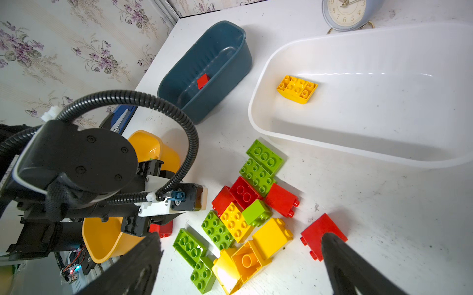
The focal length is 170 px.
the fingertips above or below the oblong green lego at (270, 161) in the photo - below
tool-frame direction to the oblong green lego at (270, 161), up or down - down
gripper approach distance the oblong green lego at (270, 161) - 6.8 inches
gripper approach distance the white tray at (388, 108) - 6.4 inches
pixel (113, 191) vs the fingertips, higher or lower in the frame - higher
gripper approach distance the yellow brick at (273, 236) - 3.1 inches
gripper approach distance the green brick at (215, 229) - 5.0 inches
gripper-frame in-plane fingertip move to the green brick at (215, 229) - 1.4 inches left, then 6.1 inches down
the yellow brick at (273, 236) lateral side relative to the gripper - right
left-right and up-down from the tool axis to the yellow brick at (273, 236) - 1.8 inches right, then 4.1 inches down
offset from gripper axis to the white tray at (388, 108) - 8.2 inches right, then 1.1 inches up
